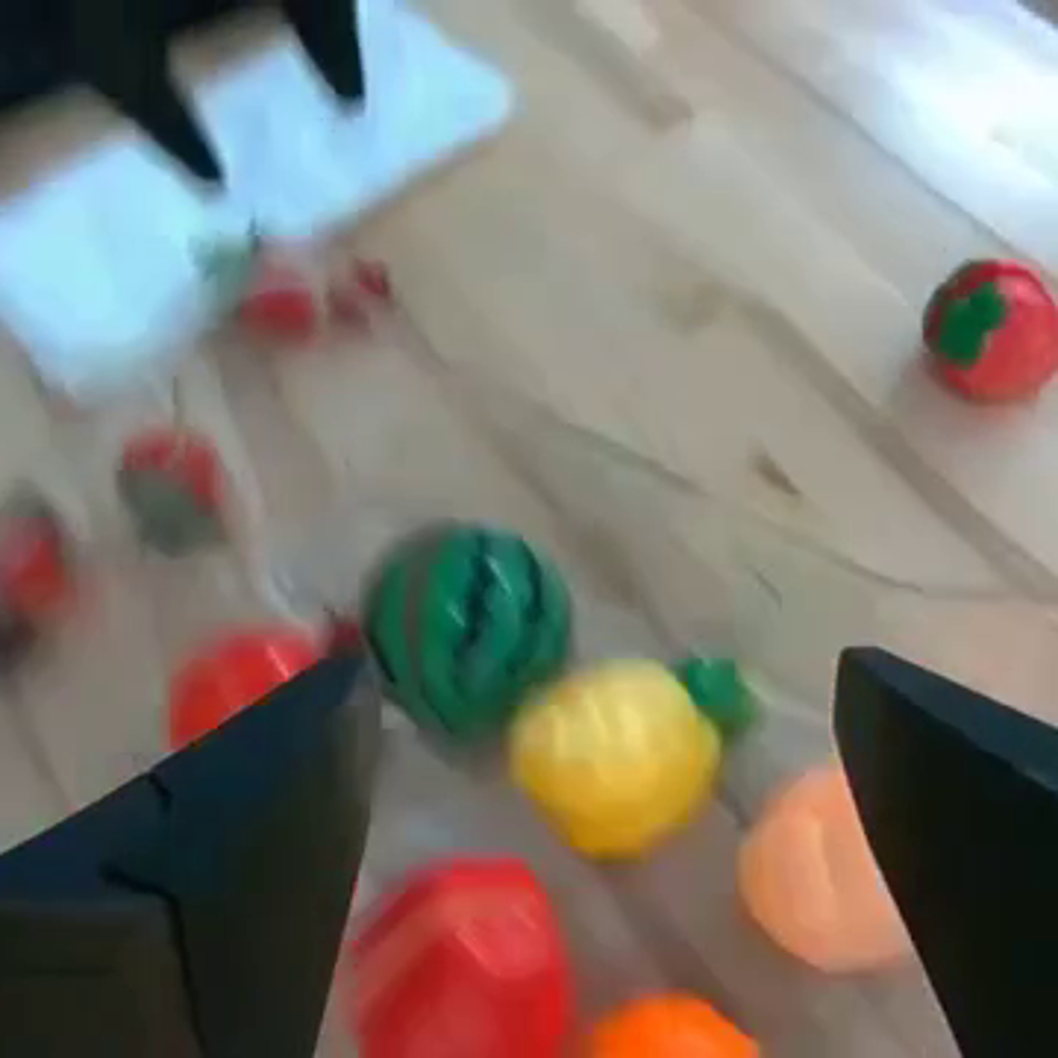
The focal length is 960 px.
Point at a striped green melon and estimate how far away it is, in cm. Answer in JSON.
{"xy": [468, 624], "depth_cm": 26.2}
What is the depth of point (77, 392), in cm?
38.5
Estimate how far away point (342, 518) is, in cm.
34.8
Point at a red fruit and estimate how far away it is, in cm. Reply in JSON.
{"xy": [459, 956], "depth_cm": 22.4}
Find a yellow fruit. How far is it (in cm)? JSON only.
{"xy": [615, 753], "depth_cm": 25.2}
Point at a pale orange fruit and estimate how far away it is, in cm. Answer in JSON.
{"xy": [818, 871], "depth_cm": 23.7}
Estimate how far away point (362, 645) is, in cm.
28.2
